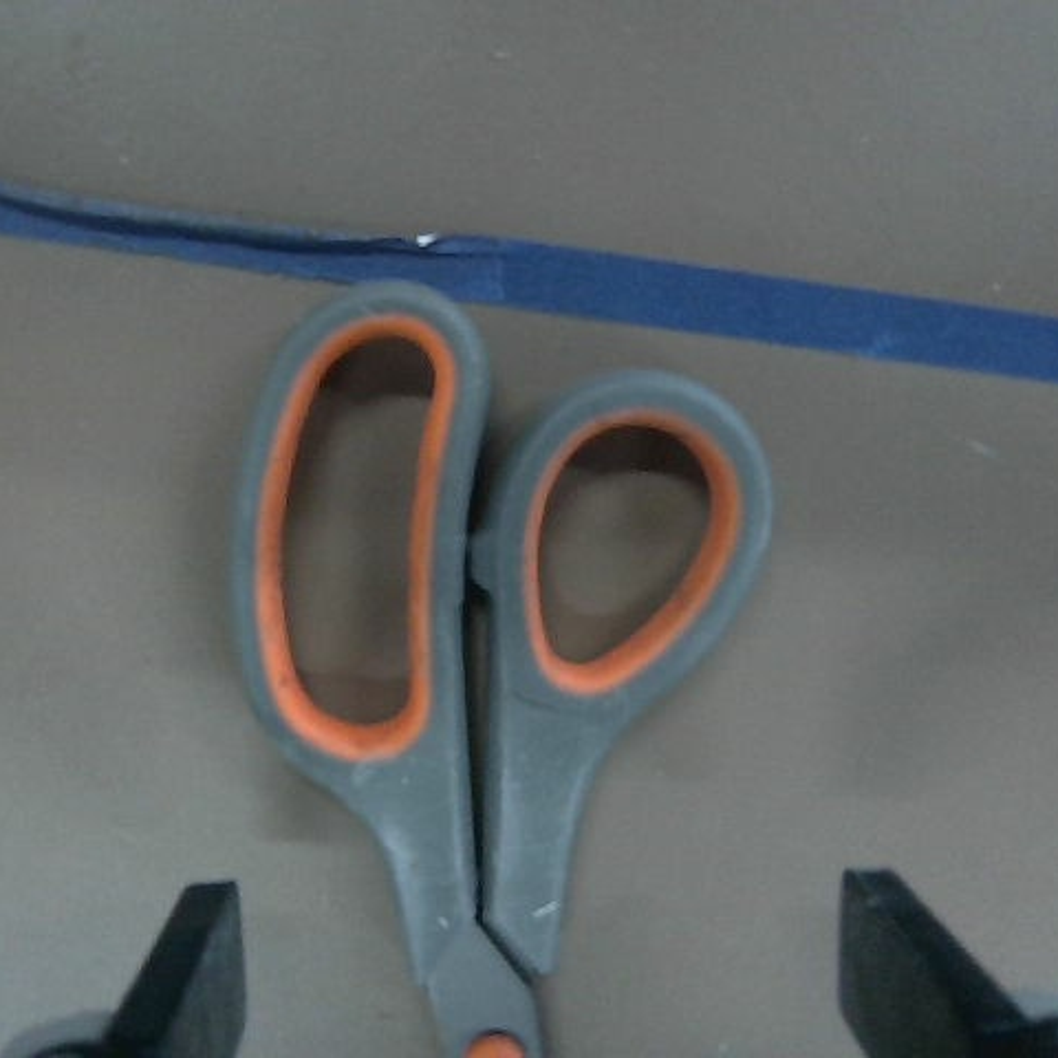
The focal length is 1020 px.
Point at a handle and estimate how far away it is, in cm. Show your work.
Location: (397, 770)
Edges: (236, 626), (459, 632)
Apparent size = √((459 − 236)² + (632 − 626)²) = 223 px
Physical size ≈ 3.3 cm
Distance = focal length × physical size ÷ apparent size = 1020 × 3.3 ÷ 223 = 15.1 cm
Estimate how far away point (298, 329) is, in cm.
14.9
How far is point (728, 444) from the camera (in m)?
0.154
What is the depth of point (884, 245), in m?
0.155
